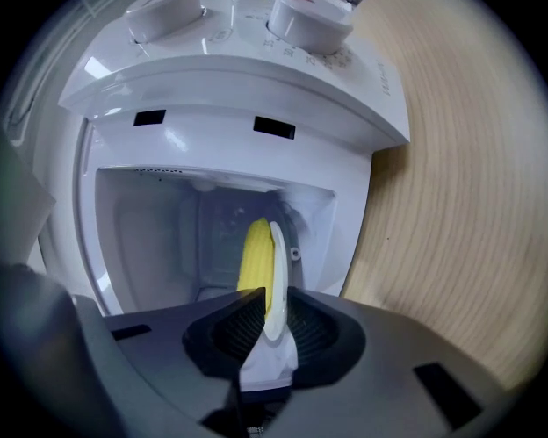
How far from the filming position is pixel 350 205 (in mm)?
88

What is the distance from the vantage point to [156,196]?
14.1 cm

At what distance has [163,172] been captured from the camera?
79 millimetres

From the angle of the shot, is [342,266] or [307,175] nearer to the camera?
[307,175]

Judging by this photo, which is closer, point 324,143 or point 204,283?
point 324,143

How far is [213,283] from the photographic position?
32.4 cm

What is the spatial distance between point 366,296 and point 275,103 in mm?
156

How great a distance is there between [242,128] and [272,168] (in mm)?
28

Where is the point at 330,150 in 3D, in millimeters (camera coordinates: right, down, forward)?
(36, -44, 76)

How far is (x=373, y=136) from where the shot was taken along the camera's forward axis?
0.212ft

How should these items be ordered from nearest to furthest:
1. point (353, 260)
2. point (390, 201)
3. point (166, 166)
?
point (166, 166), point (390, 201), point (353, 260)

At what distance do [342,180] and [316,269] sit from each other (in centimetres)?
7.0

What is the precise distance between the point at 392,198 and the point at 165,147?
6.15 inches

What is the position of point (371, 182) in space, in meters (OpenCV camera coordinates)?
(0.089, -0.034, 0.103)

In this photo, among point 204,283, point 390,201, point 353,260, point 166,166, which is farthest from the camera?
point 204,283

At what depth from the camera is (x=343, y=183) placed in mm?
83

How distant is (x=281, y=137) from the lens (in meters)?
0.069

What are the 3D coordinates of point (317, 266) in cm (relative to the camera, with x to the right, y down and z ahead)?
(3.4, 3.7, 9.8)

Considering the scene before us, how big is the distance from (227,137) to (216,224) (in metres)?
0.265

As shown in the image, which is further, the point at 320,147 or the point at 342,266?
the point at 342,266

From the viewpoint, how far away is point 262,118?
65mm

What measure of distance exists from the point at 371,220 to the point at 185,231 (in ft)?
0.992

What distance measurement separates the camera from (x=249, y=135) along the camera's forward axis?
0.065 metres
